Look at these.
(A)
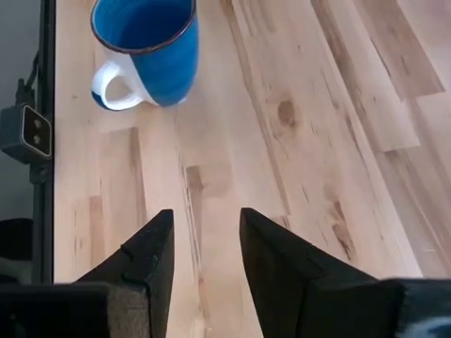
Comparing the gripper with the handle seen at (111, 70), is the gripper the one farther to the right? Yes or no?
yes
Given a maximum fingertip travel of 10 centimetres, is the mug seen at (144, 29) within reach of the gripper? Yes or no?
no
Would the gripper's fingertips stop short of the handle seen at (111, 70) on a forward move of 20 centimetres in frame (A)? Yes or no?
no
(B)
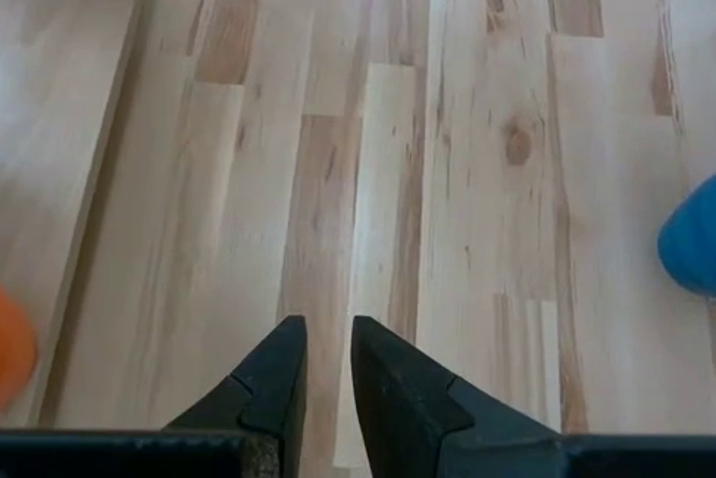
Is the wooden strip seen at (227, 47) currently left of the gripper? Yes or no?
yes
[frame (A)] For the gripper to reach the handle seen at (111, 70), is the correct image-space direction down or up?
up
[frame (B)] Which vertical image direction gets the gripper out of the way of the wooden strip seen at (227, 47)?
down
